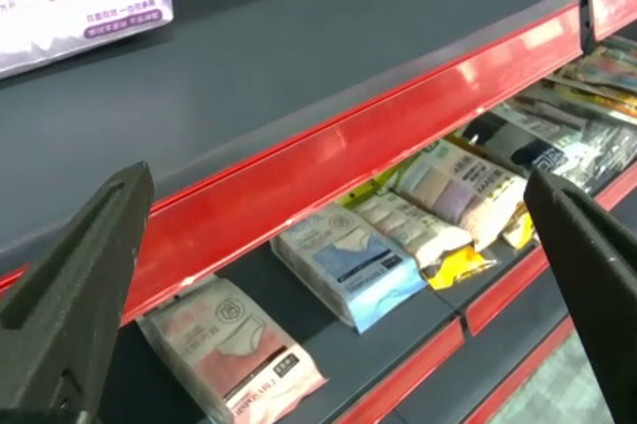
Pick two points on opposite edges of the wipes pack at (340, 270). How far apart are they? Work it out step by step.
Real size ≈ 12.7 cm
Edges: (317, 294), (378, 232)
Apparent size = sqrt((378 - 317)^2 + (294 - 232)^2) = 87 px
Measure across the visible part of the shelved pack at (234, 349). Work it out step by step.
Real size ≈ 12.8 cm
Edges: (185, 388), (272, 320)
Apparent size = sqrt((272 - 185)^2 + (388 - 320)^2) = 110 px
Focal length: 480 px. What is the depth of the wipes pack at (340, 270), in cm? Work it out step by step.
Depth = focal length * real size / apparent size = 480 * 12.7 / 87 = 70.1 cm
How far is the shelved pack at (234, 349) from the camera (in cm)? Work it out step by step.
Depth = focal length * real size / apparent size = 480 * 12.8 / 110 = 55.9 cm
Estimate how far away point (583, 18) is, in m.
0.370
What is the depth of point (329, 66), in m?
0.274
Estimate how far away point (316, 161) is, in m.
0.244
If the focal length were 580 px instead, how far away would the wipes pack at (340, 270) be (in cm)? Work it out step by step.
Depth = focal length * real size / apparent size = 580 * 12.7 / 87 = 84.7 cm
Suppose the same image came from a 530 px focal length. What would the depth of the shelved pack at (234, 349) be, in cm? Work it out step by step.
Depth = focal length * real size / apparent size = 530 * 12.8 / 110 = 61.7 cm
